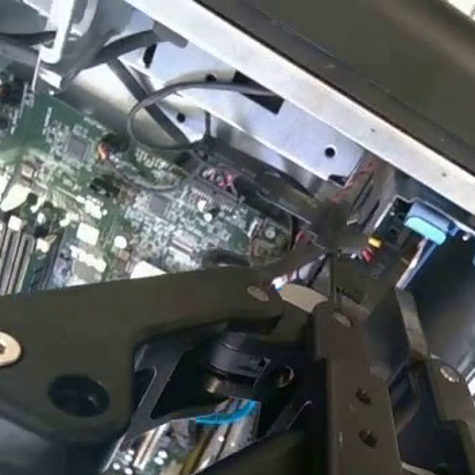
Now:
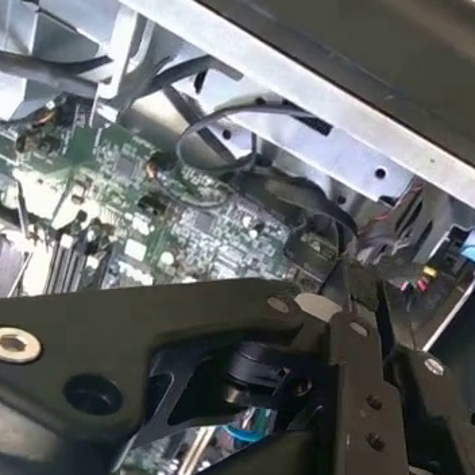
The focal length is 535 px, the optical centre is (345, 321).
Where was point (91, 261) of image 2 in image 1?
[41, 244]
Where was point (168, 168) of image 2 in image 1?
[120, 149]
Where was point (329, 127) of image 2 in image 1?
[279, 102]
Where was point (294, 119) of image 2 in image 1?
[245, 96]
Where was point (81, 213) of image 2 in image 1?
[31, 196]
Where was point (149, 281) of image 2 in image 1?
[101, 266]
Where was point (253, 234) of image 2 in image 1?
[207, 217]
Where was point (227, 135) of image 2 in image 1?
[181, 118]
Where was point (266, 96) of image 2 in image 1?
[216, 73]
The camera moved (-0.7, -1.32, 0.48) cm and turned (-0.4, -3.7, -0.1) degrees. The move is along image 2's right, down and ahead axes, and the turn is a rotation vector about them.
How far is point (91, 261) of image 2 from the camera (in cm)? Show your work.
Match in image 1: (41, 244)
Lens distortion: small
Corrected for the turn = (41, 244) rotated by (0.4, 3.7, 0.1) degrees = (85, 242)
Shift in y = 242 - 261 = -19 px
Pixels from centre = 242 - 321 = -79 px
Depth = (focal length · move down - pixels from centre · move ahead) / shift = (535 · (-1.32) - (-79) · 0.48) / (-19) = (-706.2 - (-37.92)) / (-19) = -668.28 / (-19) = 35.2 cm
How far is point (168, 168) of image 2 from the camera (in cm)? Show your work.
Match in image 1: (120, 149)
Lens distortion: small
Corrected for the turn = (120, 149) rotated by (0.4, 3.7, 0.1) degrees = (159, 149)
Shift in y = 149 - 168 = -19 px
Pixels from centre = 149 - 321 = -172 px
Depth = (focal length · move down - pixels from centre · move ahead) / shift = (535 · (-1.32) - (-172) · 0.48) / (-19) = (-706.2 - (-82.56)) / (-19) = -623.64 / (-19) = 32.8 cm
